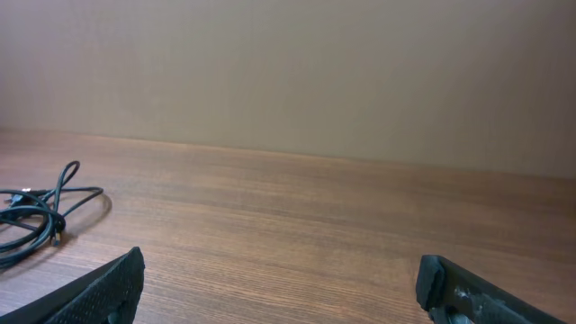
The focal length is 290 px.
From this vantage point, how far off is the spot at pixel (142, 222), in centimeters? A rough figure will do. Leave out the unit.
41
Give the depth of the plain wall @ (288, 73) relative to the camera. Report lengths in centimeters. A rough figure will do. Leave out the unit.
58
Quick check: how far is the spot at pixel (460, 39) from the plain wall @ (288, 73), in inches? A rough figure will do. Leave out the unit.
12
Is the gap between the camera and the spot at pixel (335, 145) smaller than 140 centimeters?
yep
